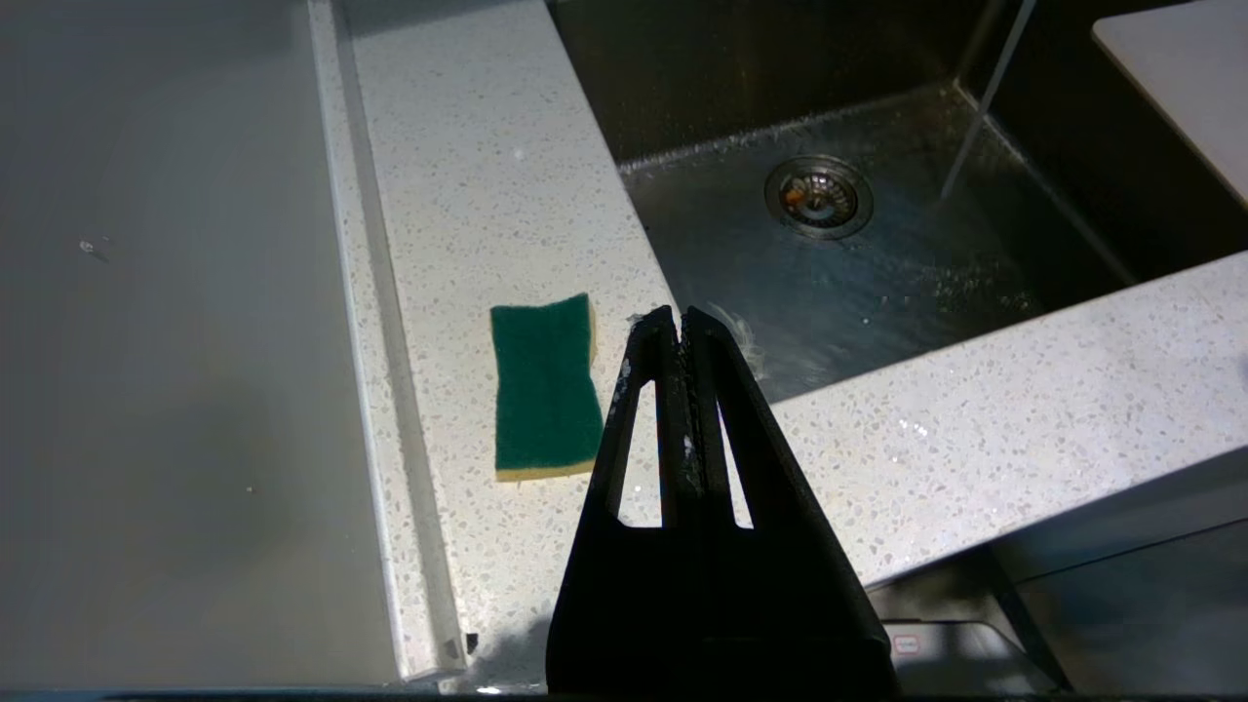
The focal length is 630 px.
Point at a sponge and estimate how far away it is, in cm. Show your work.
Position in the image: (543, 386)
Edges: (496, 392), (593, 383)
Apparent size = √((593 - 496)² + (392 - 383)²) = 97 px
Actual size ≈ 5.3 cm
Distance = focal length · actual size / apparent size = 630 · 5.3 / 97 = 34.4 cm
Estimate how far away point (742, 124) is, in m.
0.718
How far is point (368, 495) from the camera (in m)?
0.268
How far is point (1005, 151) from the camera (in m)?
0.734
